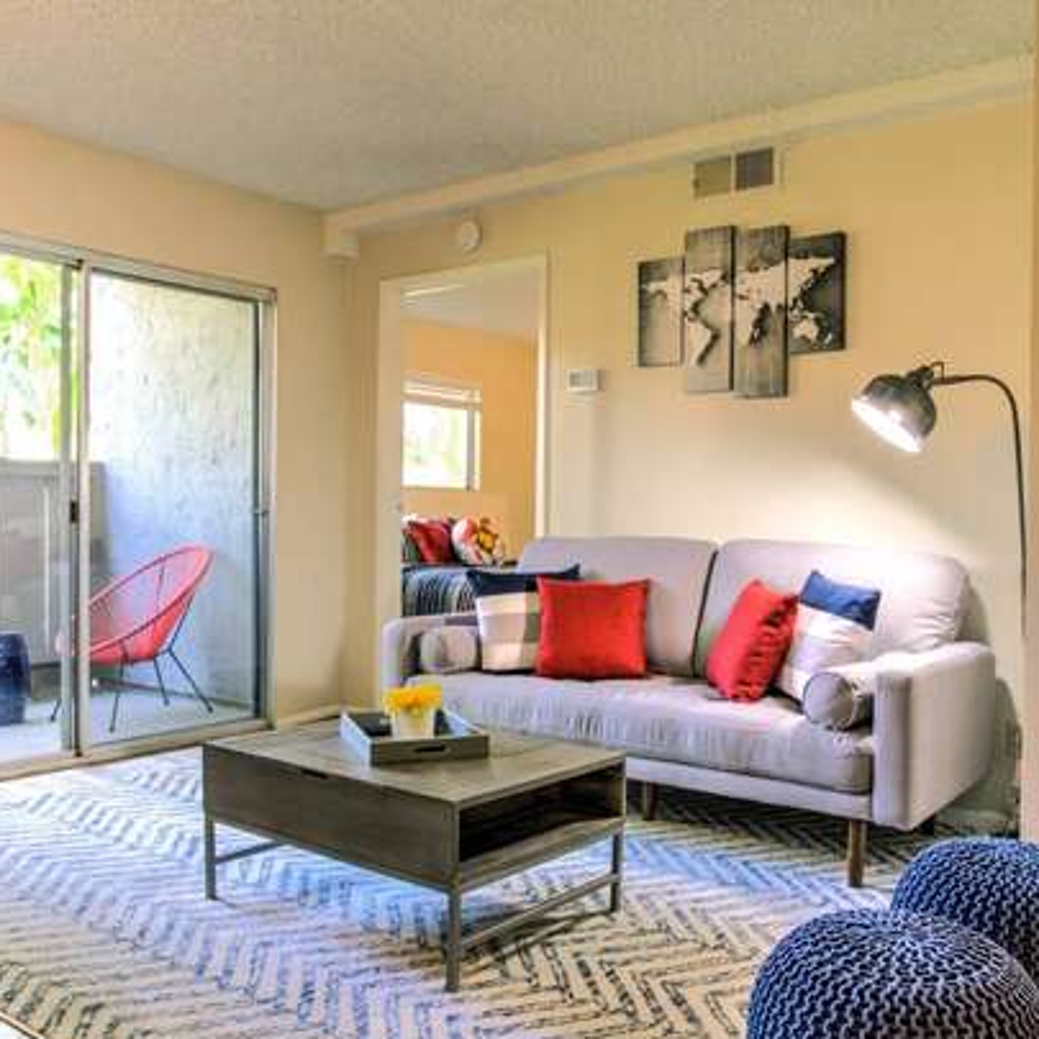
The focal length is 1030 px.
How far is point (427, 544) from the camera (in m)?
6.652
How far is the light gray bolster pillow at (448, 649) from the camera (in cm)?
379.7
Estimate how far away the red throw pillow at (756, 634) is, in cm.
329.5
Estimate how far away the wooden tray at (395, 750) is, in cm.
252.3
